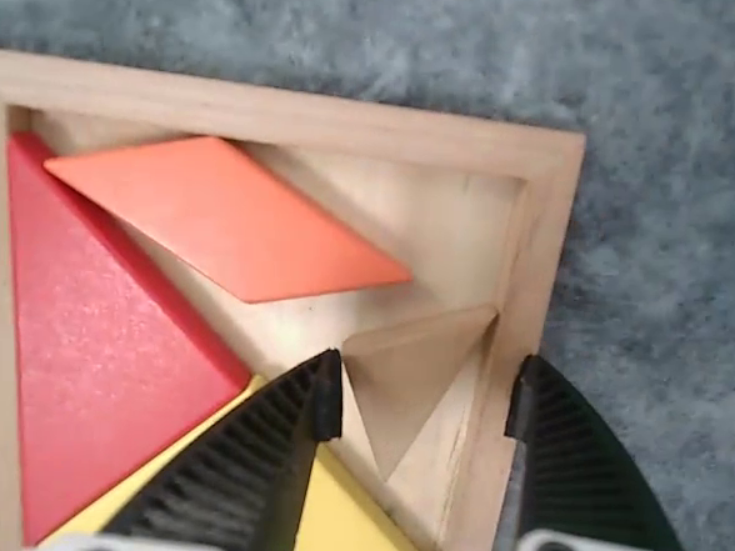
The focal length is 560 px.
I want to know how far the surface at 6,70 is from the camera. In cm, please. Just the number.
11.3
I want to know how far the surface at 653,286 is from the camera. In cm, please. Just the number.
12.6
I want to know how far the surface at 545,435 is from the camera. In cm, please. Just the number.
9.8
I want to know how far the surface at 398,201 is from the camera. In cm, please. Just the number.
12.2
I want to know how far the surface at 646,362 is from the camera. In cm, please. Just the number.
13.1
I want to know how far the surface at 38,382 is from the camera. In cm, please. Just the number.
13.1
